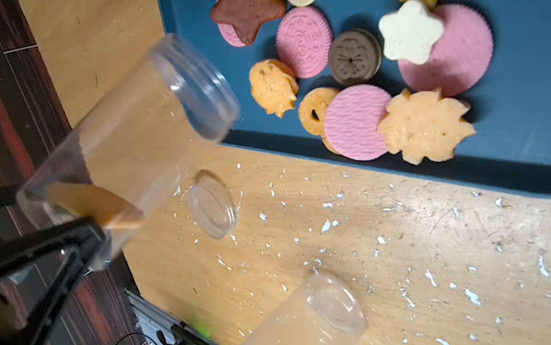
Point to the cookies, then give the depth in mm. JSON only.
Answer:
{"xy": [348, 48], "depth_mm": 229}

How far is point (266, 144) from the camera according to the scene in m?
0.305

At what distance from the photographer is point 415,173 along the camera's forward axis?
231 millimetres

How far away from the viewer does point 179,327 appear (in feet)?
2.078

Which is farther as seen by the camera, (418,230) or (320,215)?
(320,215)

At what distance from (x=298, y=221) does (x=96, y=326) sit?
66.4 cm

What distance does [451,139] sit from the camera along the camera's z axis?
21.2 cm

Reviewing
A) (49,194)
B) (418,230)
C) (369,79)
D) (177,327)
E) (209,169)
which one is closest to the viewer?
(49,194)

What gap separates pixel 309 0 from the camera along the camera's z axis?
9.35 inches

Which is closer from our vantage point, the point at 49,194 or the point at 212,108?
the point at 49,194

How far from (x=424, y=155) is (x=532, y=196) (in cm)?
4.9

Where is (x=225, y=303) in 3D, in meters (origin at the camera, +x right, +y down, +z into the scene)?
(-0.071, 0.169, 0.486)

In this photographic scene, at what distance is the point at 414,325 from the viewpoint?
0.967ft

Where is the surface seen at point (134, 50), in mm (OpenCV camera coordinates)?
(-161, -131, 389)

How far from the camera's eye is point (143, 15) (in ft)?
1.171

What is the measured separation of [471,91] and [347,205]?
0.112 metres

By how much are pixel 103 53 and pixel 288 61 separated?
0.973 ft

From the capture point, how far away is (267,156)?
324 millimetres
